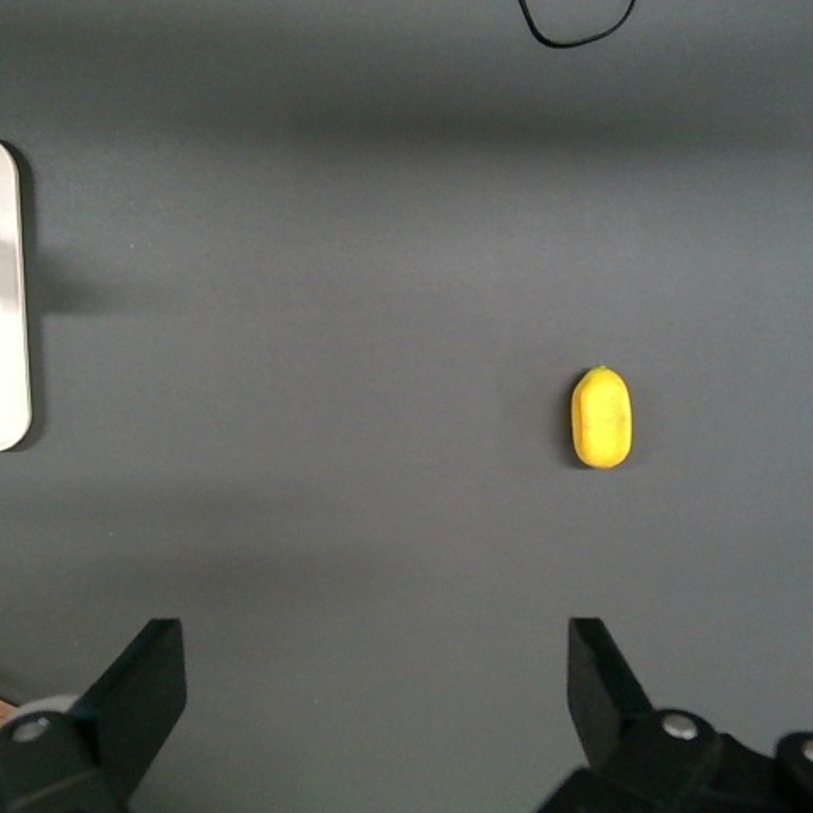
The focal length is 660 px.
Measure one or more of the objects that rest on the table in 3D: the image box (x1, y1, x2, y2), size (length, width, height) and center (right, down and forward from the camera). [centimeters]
yellow oval object: [571, 366, 632, 469]; [8.4, 4.3, 4.9]; [16.1, 0.7, 55.9] cm

